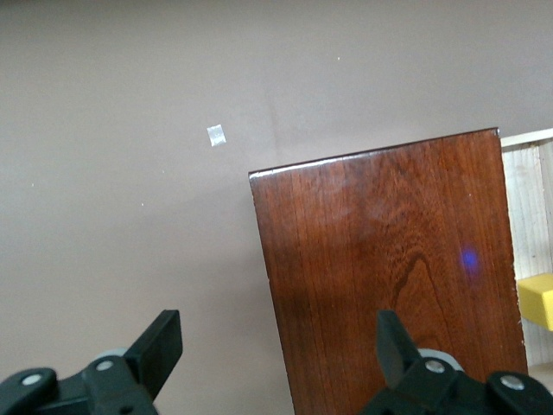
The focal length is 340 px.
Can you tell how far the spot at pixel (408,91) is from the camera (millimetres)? about 535 millimetres
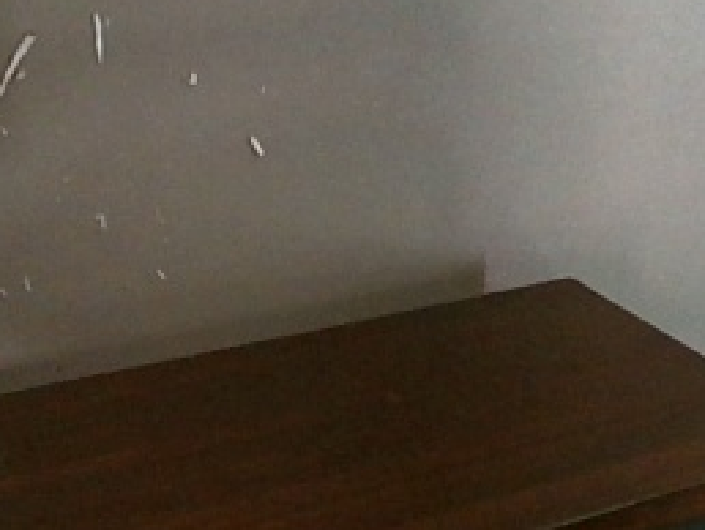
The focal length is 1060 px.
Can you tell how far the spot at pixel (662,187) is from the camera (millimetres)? about 337 millimetres
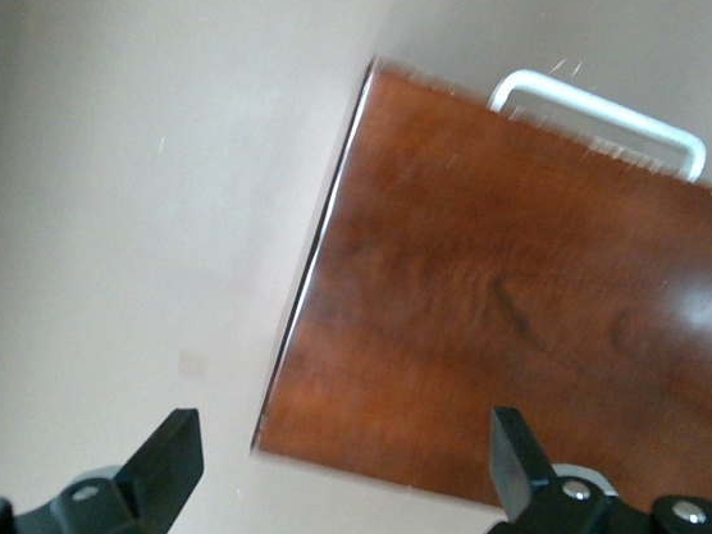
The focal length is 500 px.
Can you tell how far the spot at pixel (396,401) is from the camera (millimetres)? about 325 millimetres
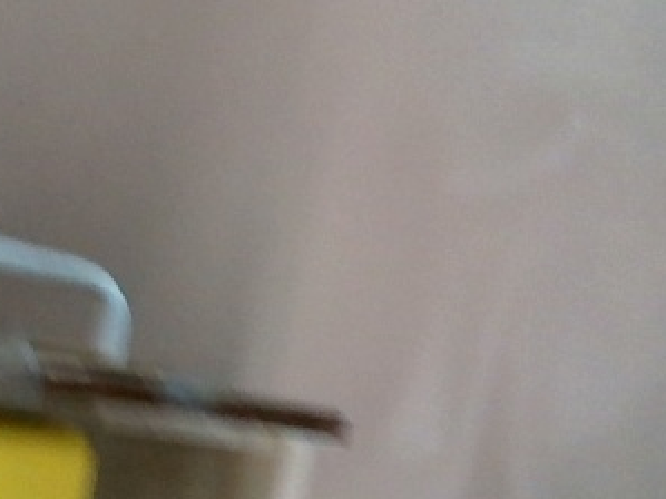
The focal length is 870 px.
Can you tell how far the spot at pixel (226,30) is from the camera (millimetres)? about 505 millimetres
